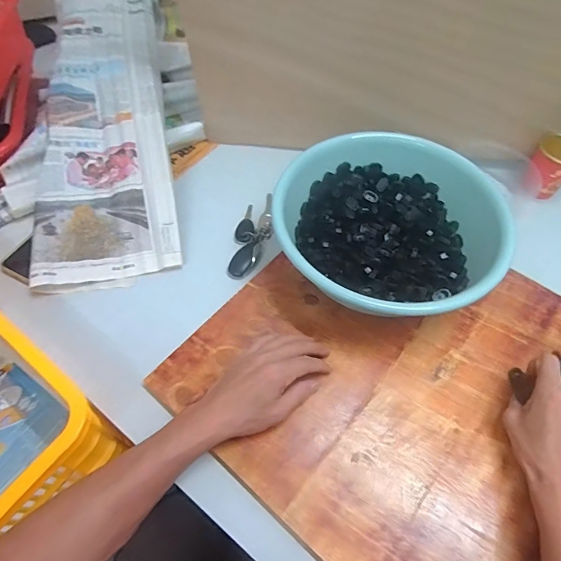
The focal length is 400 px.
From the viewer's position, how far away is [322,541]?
1.318 ft

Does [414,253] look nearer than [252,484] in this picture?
No

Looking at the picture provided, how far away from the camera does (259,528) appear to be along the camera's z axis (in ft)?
1.483

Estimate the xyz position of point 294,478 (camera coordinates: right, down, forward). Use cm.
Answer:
(1.5, 21.5, 43.5)

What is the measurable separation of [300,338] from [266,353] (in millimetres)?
58

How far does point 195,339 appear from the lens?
1.702 ft

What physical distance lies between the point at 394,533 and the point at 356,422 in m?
0.111

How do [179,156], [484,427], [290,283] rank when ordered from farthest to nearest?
[179,156], [290,283], [484,427]

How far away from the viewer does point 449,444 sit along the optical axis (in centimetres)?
45.1

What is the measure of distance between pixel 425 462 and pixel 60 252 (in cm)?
55.2

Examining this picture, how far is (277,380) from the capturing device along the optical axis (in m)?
0.437

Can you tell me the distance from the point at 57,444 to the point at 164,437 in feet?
0.342

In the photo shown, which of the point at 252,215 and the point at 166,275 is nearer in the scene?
the point at 166,275

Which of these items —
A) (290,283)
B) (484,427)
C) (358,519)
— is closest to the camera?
(358,519)

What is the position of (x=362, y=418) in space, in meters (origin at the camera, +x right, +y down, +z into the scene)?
(0.095, 0.160, 0.464)

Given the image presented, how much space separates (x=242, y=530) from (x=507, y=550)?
0.271 m

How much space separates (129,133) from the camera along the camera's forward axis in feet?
2.095

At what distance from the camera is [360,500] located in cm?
42.1

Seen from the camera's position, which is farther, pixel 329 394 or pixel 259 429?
pixel 329 394

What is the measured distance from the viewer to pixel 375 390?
1.586ft

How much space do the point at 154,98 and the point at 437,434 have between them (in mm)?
661

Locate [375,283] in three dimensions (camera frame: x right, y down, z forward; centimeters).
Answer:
(12.7, 0.3, 53.2)

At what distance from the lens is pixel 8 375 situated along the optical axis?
26.72 inches
